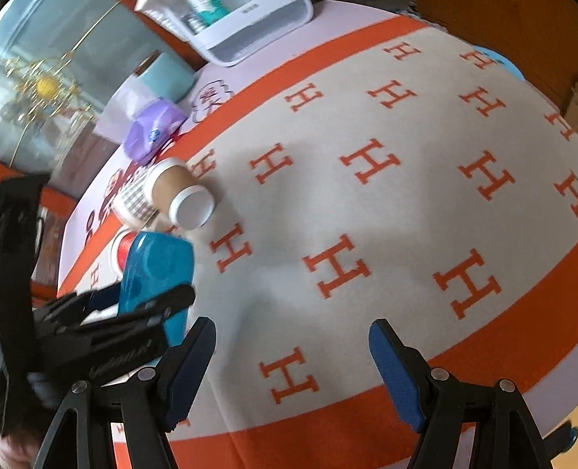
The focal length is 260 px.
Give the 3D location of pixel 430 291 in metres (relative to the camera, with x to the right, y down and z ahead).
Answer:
(0.119, 0.045, 0.186)

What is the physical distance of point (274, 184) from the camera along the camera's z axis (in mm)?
295

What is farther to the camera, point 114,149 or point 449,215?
point 114,149

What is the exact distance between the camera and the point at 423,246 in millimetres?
201

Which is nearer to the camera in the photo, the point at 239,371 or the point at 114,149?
the point at 239,371

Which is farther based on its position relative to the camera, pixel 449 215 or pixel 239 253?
pixel 239 253

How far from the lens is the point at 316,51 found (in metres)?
0.372

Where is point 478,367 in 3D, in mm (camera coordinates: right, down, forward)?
(156, 104, 143)

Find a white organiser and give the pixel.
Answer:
(235,16)

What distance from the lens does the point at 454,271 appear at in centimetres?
18.2

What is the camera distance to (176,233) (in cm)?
34.3

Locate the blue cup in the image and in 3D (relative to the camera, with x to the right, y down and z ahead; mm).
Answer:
[158, 273], at (-104, 29, 181)

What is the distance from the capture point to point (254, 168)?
31.9 cm

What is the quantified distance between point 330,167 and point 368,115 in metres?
0.087

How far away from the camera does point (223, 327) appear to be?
0.258 m

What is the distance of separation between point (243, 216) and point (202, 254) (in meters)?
0.072

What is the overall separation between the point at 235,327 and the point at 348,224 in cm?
15.6

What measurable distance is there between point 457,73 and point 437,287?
0.976ft

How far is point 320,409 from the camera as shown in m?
0.186
